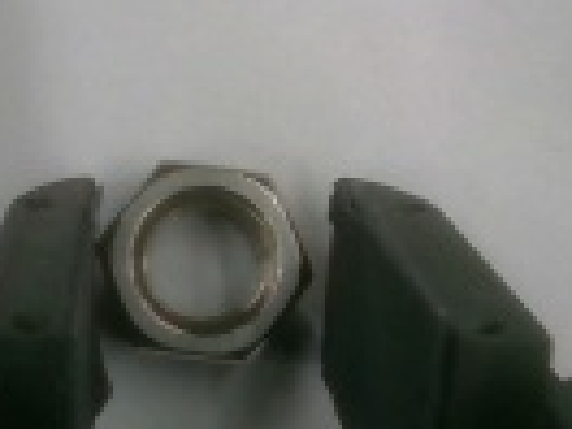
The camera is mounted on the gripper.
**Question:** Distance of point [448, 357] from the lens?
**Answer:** I'd estimate 7.2 centimetres.

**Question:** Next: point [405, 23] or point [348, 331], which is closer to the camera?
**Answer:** Pretty sure it's point [348, 331].

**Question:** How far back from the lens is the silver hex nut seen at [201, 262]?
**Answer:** That's 10.7 centimetres.

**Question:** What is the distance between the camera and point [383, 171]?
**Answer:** It's about 11.7 centimetres away.

